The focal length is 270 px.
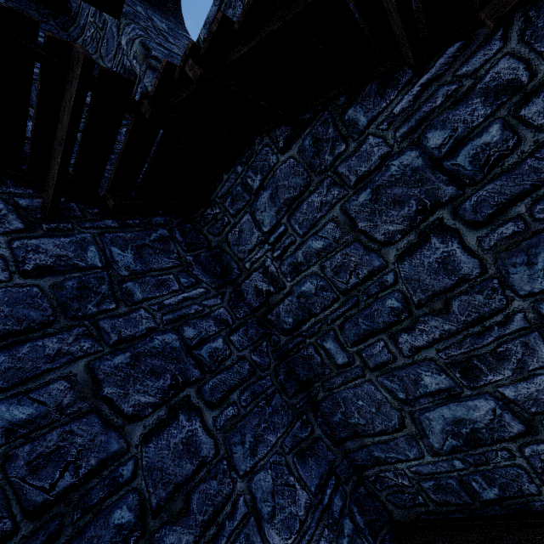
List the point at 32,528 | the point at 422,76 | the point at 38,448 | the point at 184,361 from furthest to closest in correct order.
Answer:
the point at 184,361 > the point at 422,76 > the point at 38,448 > the point at 32,528

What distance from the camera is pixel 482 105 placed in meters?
2.65

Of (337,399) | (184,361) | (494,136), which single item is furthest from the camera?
(337,399)

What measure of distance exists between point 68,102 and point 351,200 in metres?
3.20

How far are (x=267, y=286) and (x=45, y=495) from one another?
333cm

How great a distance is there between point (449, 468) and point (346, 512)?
1497 mm

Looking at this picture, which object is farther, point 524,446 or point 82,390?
point 524,446

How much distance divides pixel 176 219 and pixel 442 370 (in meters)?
4.71

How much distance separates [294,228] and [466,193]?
209cm

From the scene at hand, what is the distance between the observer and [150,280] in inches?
155

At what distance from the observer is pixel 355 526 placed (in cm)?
371

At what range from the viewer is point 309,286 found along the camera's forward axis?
411 cm

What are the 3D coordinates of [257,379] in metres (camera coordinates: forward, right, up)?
(4.11, -0.21, -1.62)

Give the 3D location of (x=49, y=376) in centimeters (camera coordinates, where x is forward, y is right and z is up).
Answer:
(262, -214, -100)

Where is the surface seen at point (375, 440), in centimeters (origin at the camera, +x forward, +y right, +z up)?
(400, 152, -248)

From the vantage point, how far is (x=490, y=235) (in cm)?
281

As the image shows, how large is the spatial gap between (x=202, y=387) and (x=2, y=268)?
2564mm

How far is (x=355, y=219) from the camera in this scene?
354 centimetres

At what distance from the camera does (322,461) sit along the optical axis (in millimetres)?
3977

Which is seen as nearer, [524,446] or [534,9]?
[534,9]

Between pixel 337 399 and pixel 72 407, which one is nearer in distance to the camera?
pixel 72 407

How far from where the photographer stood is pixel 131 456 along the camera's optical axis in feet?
8.70

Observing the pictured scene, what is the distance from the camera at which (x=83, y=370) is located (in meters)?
2.82
